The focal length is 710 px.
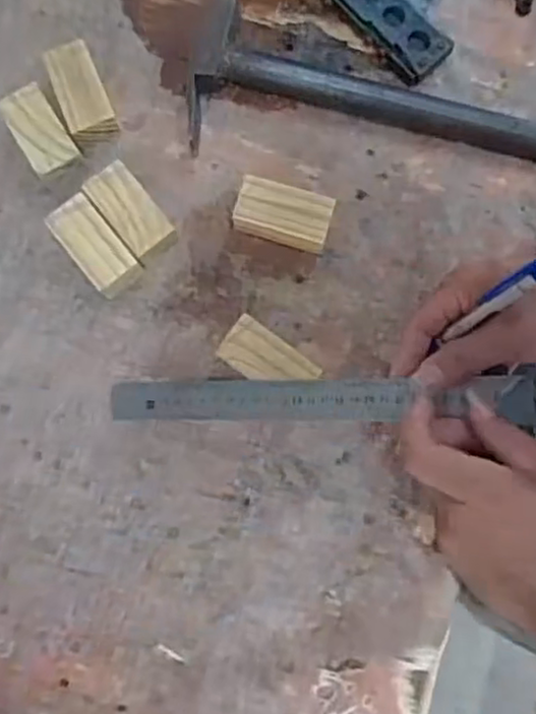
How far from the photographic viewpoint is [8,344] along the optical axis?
0.546m

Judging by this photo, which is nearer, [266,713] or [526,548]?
[526,548]

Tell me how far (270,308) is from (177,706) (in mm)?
290

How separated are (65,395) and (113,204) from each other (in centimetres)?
15.0

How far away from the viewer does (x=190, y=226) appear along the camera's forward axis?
555 millimetres

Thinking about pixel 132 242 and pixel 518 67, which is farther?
pixel 518 67

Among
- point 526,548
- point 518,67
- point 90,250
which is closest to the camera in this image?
point 526,548

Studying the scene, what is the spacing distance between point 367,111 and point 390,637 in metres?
0.394

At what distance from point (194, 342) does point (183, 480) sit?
103mm

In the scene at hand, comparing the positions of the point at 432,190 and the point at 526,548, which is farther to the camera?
the point at 432,190

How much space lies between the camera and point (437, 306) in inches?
17.69

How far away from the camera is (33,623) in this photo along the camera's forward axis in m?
0.534

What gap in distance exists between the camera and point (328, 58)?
1.874ft

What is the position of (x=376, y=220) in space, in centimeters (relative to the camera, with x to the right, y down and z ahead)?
(8.6, -10.9, 55.7)

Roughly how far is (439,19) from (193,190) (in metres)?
0.252

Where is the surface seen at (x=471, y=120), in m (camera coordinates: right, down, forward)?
(0.161, -0.188, 0.548)

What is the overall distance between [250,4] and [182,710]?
54.5 centimetres

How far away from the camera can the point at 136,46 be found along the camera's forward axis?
22.26 inches

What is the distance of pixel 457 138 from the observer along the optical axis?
560 mm

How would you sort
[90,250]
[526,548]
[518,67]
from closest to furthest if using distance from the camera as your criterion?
[526,548]
[90,250]
[518,67]

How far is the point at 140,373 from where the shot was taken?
1.801 ft

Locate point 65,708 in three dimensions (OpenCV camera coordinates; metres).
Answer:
(-0.142, 0.243, 0.527)

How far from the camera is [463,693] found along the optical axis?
1240mm
